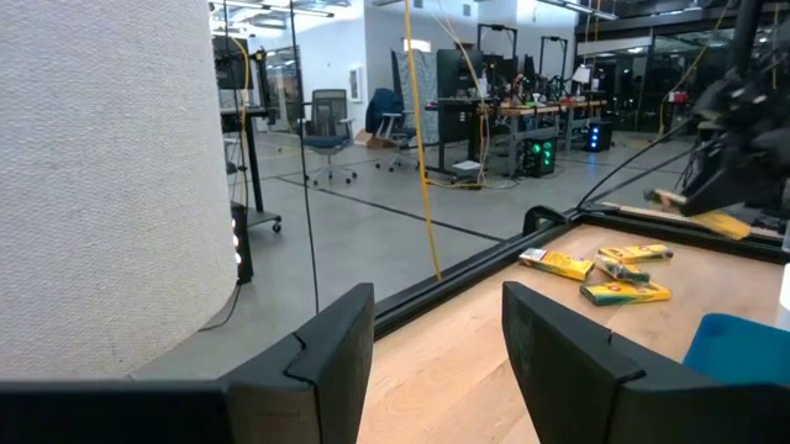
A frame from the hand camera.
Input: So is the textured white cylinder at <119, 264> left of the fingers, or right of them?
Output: left
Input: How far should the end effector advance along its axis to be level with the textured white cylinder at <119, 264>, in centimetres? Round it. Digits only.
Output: 2
